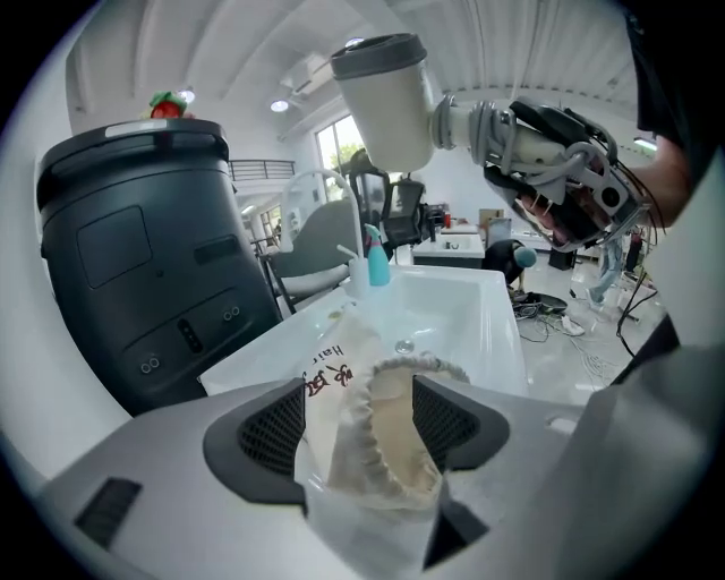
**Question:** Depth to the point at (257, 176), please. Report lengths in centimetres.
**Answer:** ~471.3 cm.

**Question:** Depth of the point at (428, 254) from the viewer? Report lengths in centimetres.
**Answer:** ~97.4 cm.

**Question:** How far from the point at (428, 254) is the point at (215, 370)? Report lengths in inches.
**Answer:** ~42.1 in.

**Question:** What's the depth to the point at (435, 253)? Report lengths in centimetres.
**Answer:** ~95.2 cm.

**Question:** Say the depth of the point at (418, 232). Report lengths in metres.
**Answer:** ~1.749 m.

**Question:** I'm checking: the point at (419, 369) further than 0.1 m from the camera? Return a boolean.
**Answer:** True

